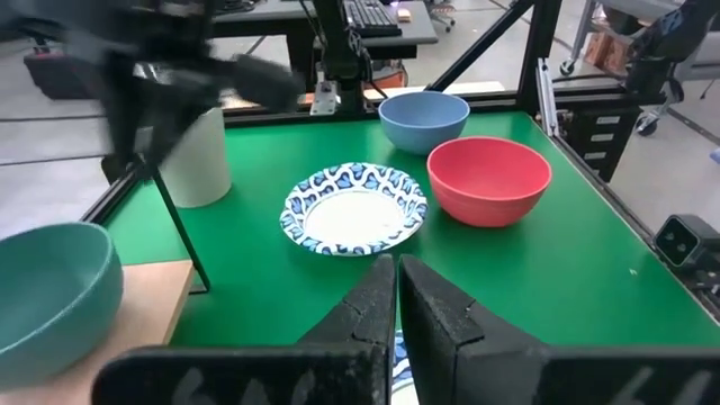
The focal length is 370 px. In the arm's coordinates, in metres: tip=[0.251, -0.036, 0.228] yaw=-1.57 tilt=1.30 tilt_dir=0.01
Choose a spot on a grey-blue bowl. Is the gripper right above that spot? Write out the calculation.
Grey-blue bowl: pixel (61, 270)
Spot straight below the gripper: below the image
Offset right in the image ≈ -0.303 m
Offset up in the image ≈ 0.165 m
Image right, in the arm's axes = (cos(yaw), sin(yaw)) = (cos(-1.57), sin(-1.57)) = (0.001, -1.000)
Image up, in the arm's axes = (-sin(yaw), cos(yaw)) = (1.000, 0.001)
Move = offset right × image right + offset up × image up = -0.303 × (0.001, -1.000) + 0.165 × (1.000, 0.001) = (0.165, 0.303) m
Goal = tip + move = (0.251, -0.036) + (0.165, 0.303) = (0.416, 0.267) m
Length of the move = √(0.165² + 0.303²) = 0.345 m
Lined up (within 0.02 m)? 0.345 ≥ 0.02, so no
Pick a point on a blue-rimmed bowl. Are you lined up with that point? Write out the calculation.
Blue-rimmed bowl: pixel (356, 207)
Spot straight below the gripper: below the image
Offset right in the image ≈ -0.029 m
Offset up in the image ≈ 0.332 m
Image right, in the arm's axes = (cos(yaw), sin(yaw)) = (cos(-1.57), sin(-1.57)) = (0.001, -1.000)
Image up, in the arm's axes = (-sin(yaw), cos(yaw)) = (1.000, 0.001)
Move = offset right × image right + offset up × image up = -0.029 × (0.001, -1.000) + 0.332 × (1.000, 0.001) = (0.332, 0.029) m
Goal = tip + move = (0.251, -0.036) + (0.332, 0.029) = (0.583, -0.007) m
Length of the move = √(0.332² + 0.029²) = 0.333 m
Lined up (within 0.02 m)? 0.333 ≥ 0.02, so no
